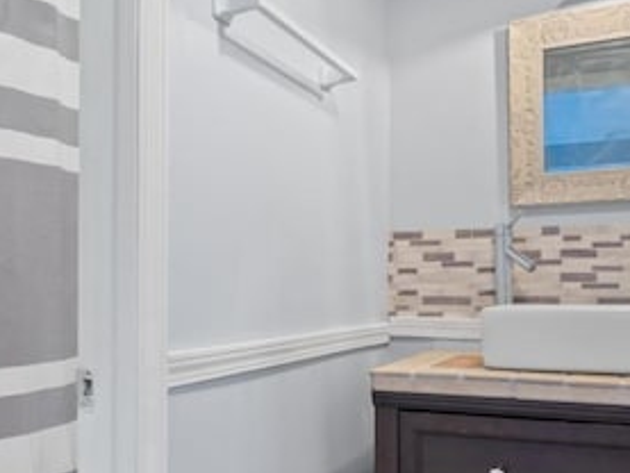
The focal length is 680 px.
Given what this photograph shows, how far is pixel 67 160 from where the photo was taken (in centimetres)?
207

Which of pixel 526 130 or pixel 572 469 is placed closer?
pixel 572 469

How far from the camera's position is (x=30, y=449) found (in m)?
1.94

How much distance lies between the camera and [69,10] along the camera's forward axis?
209 centimetres

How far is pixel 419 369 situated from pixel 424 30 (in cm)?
107

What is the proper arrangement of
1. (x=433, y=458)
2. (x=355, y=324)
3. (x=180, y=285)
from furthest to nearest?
(x=355, y=324) > (x=433, y=458) > (x=180, y=285)

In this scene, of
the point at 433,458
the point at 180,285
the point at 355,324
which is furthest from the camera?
the point at 355,324

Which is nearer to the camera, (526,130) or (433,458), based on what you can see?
(433,458)

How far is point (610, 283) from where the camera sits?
5.86ft

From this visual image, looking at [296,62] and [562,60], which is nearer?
[296,62]

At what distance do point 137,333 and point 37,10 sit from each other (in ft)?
4.55

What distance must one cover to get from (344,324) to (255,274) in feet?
1.51

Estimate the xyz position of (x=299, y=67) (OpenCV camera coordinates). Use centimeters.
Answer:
(-3, -37, 152)

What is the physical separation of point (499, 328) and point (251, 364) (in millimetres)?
566

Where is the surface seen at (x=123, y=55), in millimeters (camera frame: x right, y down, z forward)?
(-286, -270, 1028)

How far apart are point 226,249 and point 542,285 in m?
1.00

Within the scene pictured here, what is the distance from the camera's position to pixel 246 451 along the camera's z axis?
1294 mm

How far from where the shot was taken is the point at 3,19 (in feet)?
6.25

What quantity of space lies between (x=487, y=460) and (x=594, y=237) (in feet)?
2.45

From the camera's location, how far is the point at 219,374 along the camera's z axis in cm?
120

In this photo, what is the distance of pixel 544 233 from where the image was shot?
73.4 inches

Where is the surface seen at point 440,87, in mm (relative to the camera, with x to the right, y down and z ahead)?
(370, -437, 2011)

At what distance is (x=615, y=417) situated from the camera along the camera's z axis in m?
1.28
